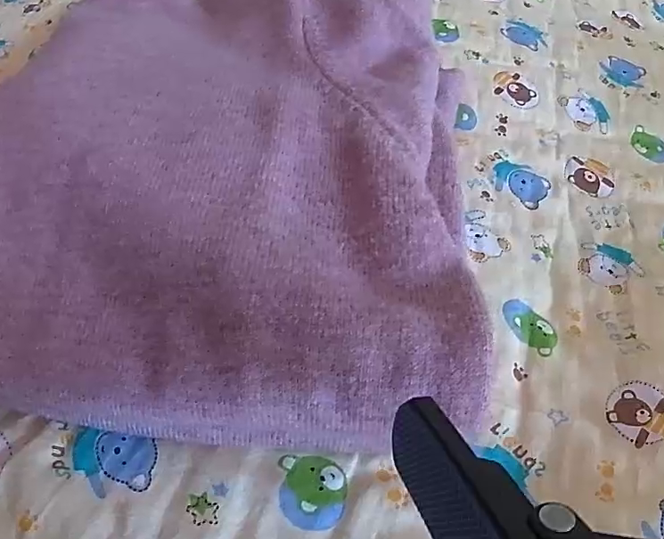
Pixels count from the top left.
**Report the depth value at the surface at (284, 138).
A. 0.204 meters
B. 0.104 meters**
A

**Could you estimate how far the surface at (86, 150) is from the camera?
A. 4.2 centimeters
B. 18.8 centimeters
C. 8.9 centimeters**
B

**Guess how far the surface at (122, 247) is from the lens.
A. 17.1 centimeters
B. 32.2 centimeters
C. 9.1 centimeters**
A

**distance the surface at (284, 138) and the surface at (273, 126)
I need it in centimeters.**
0.8 centimeters

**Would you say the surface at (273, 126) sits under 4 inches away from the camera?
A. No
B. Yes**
A

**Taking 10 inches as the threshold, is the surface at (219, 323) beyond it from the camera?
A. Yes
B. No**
B

